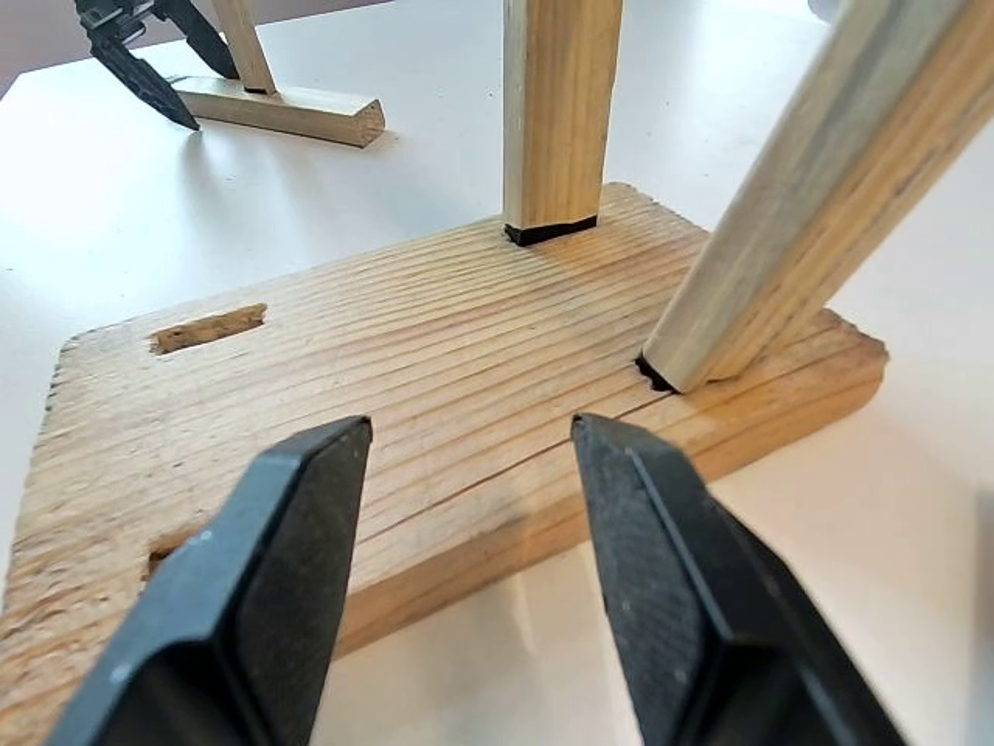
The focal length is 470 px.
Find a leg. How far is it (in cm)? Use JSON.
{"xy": [561, 42], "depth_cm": 14.8}
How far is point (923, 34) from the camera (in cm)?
6.4
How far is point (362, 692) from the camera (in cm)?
11.1
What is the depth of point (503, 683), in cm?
11.1
